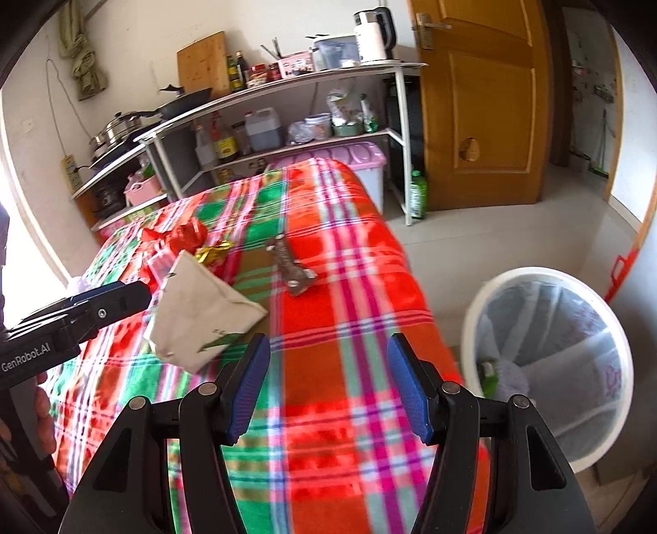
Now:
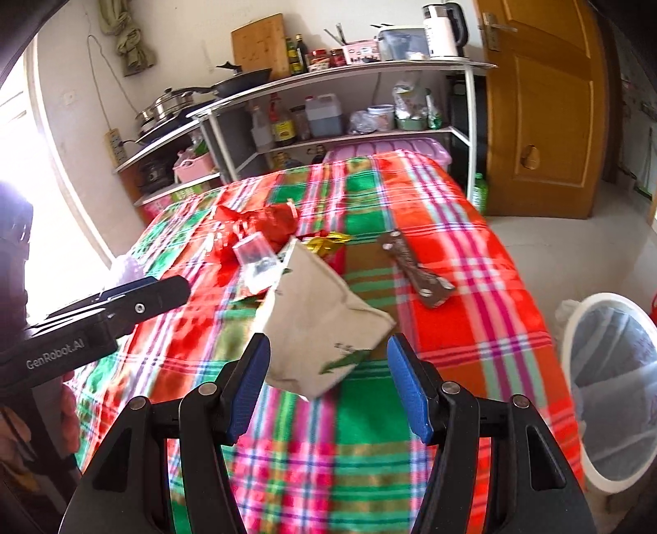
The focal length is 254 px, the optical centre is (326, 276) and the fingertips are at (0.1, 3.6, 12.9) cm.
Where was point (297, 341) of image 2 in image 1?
[182, 329]
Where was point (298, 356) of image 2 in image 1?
[182, 340]
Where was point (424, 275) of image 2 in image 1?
[293, 269]
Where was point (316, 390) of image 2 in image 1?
[192, 363]
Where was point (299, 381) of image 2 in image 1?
[179, 357]
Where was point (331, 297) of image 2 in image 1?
[210, 293]
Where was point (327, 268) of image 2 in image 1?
[205, 270]
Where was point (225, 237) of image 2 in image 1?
[149, 254]
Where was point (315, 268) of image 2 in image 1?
[197, 271]
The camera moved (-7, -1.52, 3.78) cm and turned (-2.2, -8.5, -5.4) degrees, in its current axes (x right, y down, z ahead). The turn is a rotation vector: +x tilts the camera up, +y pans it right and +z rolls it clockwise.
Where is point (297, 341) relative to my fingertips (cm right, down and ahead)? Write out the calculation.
In image 1: (182, 329)
Lens distortion: too large to triangulate
Estimated depth ≈ 14.4 cm
Right of the camera = (x - centre x) * depth / focal length = (297 - 326) * 14.4 / 254 = -1.6 cm
Down from the camera = (y - centre y) * depth / focal length = (341 - 276) * 14.4 / 254 = 3.7 cm
Offset = (right, down, depth) - fingertips = (-1.6, 3.7, 14.4) - (0.1, 3.6, 12.9) = (-1.7, 0.1, 1.5) cm
Would closing now pinch that exact spot? maybe
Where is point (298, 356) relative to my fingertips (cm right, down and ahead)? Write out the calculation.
In image 1: (182, 340)
Lens distortion: too large to triangulate
Estimated depth ≈ 14.1 cm
Right of the camera ≈ -1.6 cm
Down from the camera ≈ 4.7 cm
Offset = (right, down, depth) - fingertips = (-1.6, 4.7, 14.1) - (0.1, 3.6, 12.9) = (-1.7, 1.1, 1.2) cm
Would closing now pinch that exact spot? maybe
